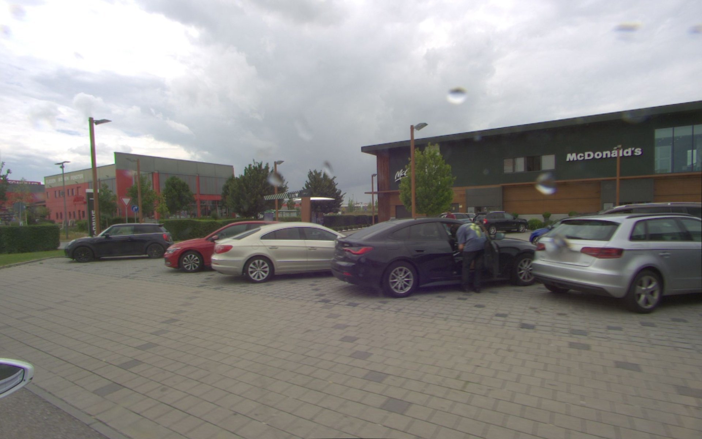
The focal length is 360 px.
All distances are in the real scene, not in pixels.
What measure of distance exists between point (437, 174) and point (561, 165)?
20710 millimetres

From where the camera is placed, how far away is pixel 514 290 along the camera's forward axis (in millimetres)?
7216

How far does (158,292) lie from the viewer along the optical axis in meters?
7.64

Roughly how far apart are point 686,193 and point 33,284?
41130mm

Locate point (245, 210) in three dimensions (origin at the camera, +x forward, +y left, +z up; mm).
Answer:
(32396, 9548, 1391)

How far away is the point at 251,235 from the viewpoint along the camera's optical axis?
872 centimetres

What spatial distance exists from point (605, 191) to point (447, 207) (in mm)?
20608

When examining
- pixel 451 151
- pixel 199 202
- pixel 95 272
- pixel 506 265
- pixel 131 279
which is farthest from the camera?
pixel 199 202

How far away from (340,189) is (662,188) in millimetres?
29829

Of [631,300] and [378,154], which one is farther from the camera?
[378,154]

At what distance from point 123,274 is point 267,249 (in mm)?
5146

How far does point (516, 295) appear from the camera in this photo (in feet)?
22.1

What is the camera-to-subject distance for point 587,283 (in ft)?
17.7

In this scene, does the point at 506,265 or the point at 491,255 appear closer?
the point at 491,255

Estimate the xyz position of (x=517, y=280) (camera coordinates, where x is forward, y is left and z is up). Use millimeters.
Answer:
(7389, -3408, -1069)

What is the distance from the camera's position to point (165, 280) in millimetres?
9251

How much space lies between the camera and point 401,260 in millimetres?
6945

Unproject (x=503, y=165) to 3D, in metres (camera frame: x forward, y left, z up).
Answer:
(36.76, -15.59, 6.00)

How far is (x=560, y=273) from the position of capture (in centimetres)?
584

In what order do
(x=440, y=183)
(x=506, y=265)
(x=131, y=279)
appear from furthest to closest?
(x=440, y=183) > (x=131, y=279) > (x=506, y=265)

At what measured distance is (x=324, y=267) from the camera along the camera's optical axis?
906cm

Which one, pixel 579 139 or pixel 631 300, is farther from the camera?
pixel 579 139

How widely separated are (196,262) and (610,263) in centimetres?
997
